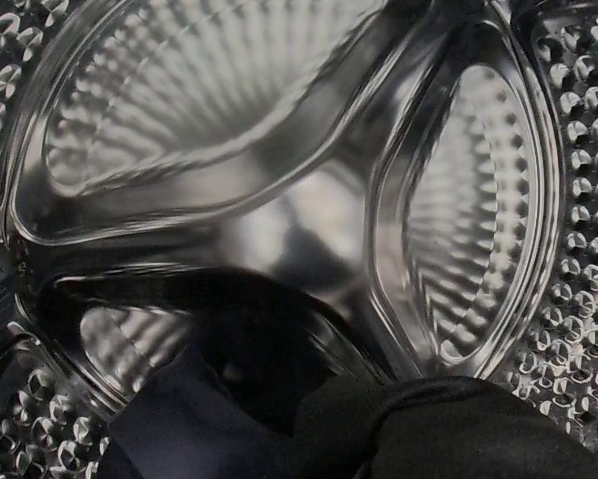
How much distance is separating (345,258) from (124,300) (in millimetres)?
171

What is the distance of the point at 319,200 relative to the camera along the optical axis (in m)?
0.192

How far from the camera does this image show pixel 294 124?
0.624 feet

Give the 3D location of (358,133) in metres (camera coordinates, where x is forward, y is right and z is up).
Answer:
(0.189, 0.035, 0.070)

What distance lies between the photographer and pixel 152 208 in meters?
0.204

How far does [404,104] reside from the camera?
0.193 metres

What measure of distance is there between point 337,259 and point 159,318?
0.142 meters

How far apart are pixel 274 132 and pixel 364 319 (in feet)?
0.466

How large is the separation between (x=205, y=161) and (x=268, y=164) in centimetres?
4.1

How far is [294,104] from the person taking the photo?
19.2 cm

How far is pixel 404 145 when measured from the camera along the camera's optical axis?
0.635 feet

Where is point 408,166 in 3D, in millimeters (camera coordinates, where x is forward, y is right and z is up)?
(195, 72, 53)

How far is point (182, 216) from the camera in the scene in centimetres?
20.0

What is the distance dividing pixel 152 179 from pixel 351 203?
0.133 metres

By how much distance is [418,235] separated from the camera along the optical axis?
0.201 m

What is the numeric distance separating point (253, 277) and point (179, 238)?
5.6 cm

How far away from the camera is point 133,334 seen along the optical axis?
222 millimetres

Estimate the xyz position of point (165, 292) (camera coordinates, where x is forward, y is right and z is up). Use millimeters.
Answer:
(215, -99, -35)
